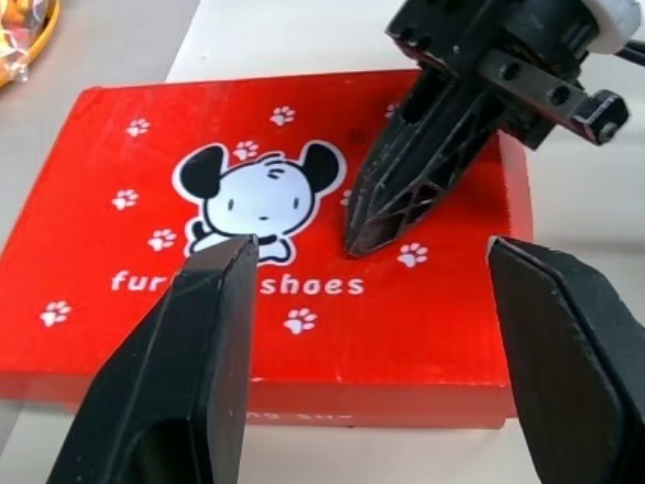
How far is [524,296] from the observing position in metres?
0.09

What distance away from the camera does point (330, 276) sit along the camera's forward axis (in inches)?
8.65

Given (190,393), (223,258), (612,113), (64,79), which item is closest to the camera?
(190,393)

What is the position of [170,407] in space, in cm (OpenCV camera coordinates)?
(-1.6, 1.7, 6.2)

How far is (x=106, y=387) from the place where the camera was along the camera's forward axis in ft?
0.21

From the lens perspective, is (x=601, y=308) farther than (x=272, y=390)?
No

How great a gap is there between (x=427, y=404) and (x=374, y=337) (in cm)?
3.0

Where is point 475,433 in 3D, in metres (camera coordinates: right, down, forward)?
(0.059, 0.074, 0.231)

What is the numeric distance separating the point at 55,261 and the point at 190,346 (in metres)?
0.20

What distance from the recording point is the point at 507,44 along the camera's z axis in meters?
0.18

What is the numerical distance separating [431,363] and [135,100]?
19.5 cm

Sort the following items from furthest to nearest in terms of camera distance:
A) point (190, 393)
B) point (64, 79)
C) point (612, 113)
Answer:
point (64, 79)
point (612, 113)
point (190, 393)

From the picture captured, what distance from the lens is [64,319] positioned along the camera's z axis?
9.06 inches

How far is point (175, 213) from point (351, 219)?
0.258 feet

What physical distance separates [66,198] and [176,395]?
0.752 feet

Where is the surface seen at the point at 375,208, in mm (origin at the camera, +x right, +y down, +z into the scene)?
(19, -12, 211)

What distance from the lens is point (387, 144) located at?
213 millimetres

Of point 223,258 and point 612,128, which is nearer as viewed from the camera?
point 223,258

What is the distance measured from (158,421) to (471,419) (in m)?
0.18

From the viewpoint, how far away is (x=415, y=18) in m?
0.20

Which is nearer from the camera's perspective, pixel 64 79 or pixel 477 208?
pixel 477 208

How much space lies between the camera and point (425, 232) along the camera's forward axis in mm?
222

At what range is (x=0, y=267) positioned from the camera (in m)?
0.25
